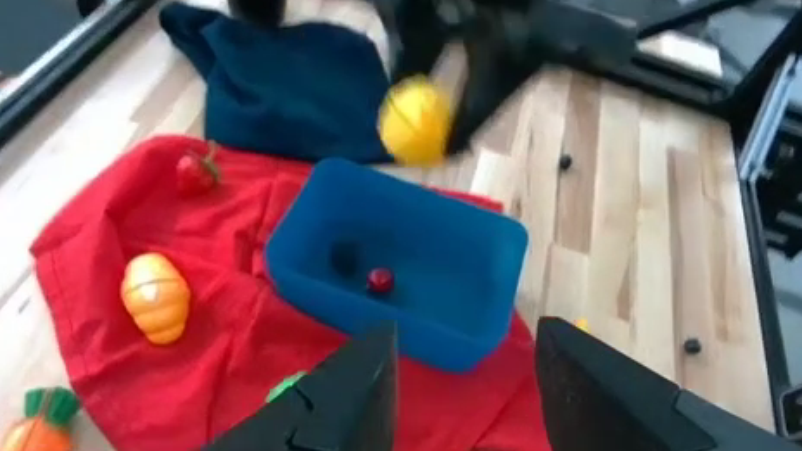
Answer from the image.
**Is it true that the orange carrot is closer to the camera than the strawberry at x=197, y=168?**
Yes.

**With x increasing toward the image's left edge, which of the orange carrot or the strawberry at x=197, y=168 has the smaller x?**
The strawberry.

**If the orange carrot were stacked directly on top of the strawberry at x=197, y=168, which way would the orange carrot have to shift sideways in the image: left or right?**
Right.

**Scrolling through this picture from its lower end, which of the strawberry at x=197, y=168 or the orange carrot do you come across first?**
The orange carrot.

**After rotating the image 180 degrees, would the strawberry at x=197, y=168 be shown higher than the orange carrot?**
No.

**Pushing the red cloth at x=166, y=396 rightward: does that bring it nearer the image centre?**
Yes.

